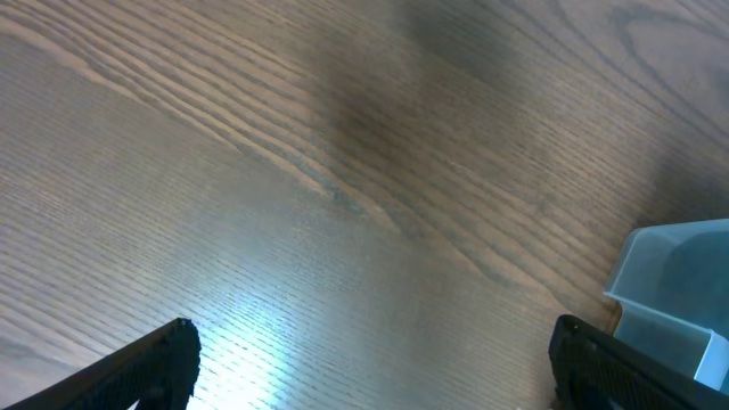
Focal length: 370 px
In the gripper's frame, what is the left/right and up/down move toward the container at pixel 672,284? right 0.19 metres; down 0.07 metres
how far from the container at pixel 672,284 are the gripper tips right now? approximately 0.24 metres
